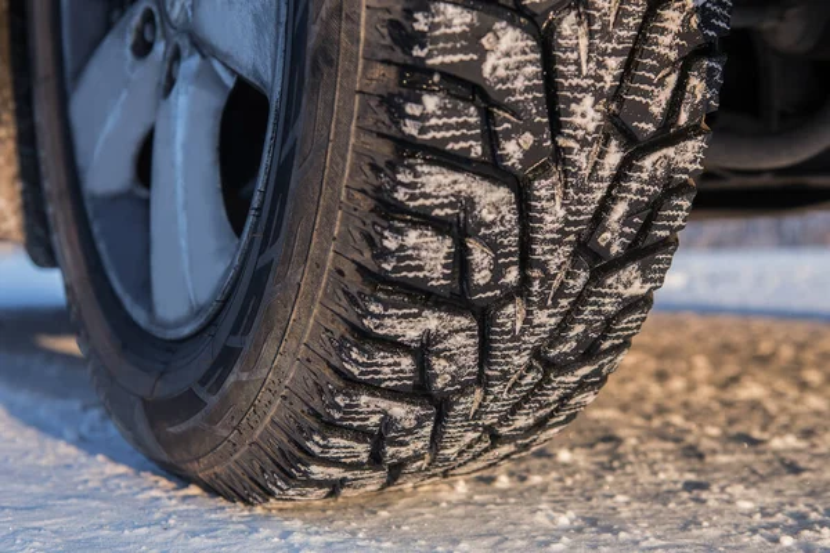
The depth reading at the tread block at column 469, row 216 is 639 mm.
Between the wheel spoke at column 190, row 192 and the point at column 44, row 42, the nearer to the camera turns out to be the wheel spoke at column 190, row 192.
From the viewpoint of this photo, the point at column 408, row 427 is 689 mm away.
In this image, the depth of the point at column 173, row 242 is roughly 799 mm.
